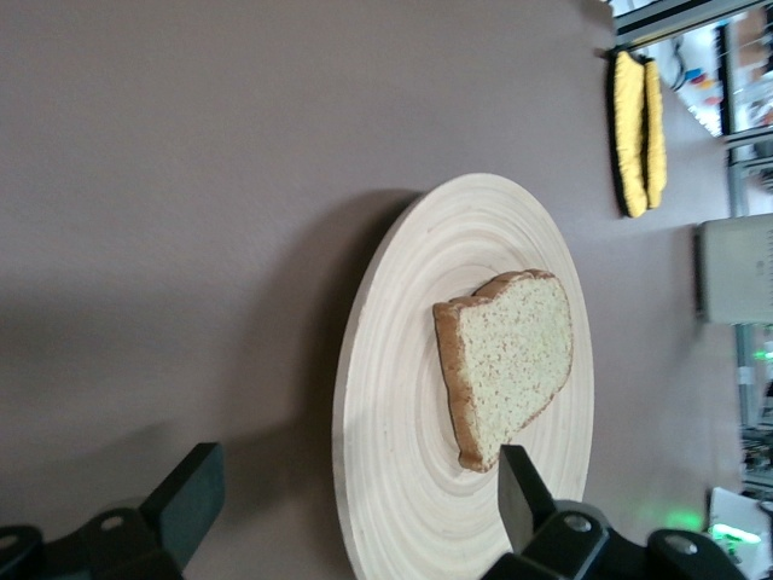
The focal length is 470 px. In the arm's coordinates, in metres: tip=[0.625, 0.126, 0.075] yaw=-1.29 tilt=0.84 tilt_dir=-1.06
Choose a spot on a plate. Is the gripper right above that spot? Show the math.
Plate: pixel (419, 514)
Where the gripper would land: (248, 441)
Gap right in the image ~ 0.102 m
Gap up in the image ~ -0.058 m
Image right, in the arm's axes = (cos(yaw), sin(yaw)) = (cos(-1.29), sin(-1.29)) = (0.277, -0.961)
Image up, in the arm's axes = (-sin(yaw), cos(yaw)) = (0.961, 0.277)
Move = gap right * image right + gap up * image up = 0.102 * (0.277, -0.961) + (-0.058) * (0.961, 0.277) = (-0.027, -0.114) m
Target = tip + move = (0.625, 0.126) + (-0.027, -0.114) = (0.598, 0.012) m
Length of the move = sqrt((-0.027)**2 + (-0.114)**2) = 0.117 m
Lined up (within 0.02 m)? 0.117 >= 0.02, so no
